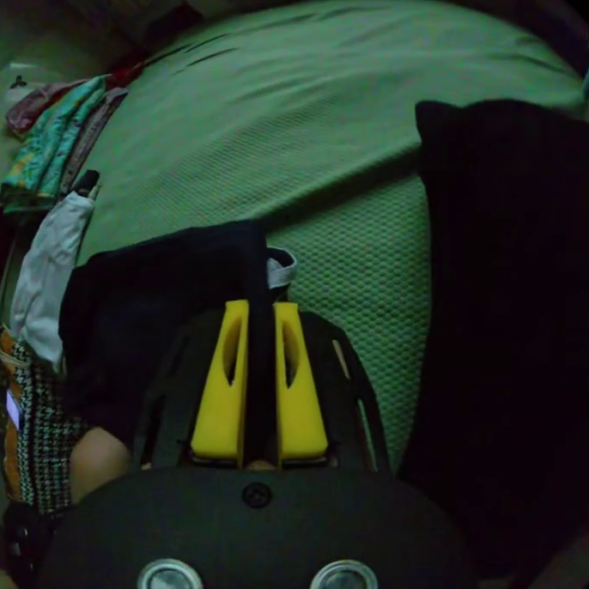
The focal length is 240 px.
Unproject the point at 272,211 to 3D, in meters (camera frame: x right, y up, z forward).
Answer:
(-0.024, 0.096, 0.268)

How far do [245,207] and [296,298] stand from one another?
13.8 cm

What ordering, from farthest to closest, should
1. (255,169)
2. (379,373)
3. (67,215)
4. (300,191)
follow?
(67,215), (255,169), (300,191), (379,373)

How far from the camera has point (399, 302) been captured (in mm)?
216

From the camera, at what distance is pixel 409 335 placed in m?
0.208

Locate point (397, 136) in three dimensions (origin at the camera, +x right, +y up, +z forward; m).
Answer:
(0.136, 0.201, 0.259)

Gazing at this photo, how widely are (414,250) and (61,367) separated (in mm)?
673

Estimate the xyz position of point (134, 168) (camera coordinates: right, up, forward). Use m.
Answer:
(-0.323, 0.271, 0.393)

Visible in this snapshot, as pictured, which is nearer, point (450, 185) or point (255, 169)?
point (450, 185)

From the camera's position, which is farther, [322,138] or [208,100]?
[208,100]

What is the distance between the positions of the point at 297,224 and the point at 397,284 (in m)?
0.126

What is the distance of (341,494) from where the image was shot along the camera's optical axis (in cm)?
4.3

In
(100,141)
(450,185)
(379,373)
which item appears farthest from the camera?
(100,141)

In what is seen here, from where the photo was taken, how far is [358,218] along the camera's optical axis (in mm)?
246

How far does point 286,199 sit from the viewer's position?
26.2 cm

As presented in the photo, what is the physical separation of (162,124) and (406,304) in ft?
1.965

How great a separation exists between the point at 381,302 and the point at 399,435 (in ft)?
0.412

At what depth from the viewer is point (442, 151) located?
150mm

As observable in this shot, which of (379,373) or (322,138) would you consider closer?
(379,373)

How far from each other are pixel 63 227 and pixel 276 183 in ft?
1.585

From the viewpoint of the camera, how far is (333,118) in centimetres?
29.6

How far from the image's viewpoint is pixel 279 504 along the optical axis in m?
0.040

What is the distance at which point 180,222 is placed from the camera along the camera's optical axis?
31.5 centimetres
